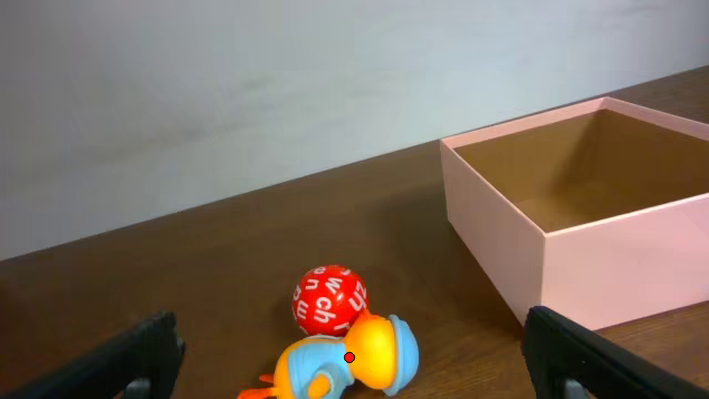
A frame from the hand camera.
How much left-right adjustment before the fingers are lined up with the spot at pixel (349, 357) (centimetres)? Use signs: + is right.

-0.4

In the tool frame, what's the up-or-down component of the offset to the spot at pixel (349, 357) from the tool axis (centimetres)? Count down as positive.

+13.7

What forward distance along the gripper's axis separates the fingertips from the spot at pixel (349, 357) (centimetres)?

10.6

